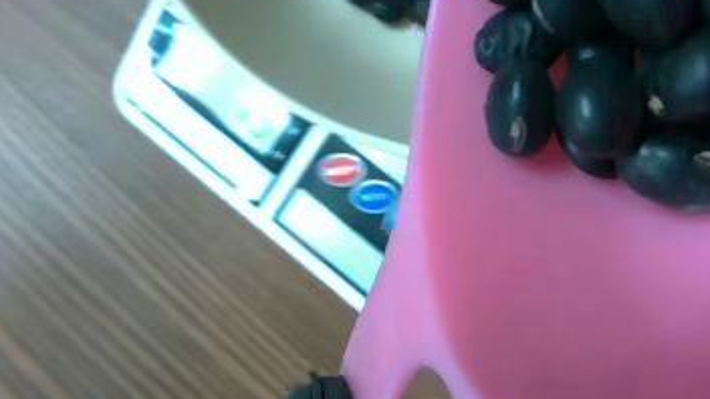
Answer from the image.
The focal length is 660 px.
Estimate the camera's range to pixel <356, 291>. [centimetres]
22.6
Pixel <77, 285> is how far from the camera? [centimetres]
27.9
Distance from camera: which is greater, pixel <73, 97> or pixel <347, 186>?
pixel <73, 97>
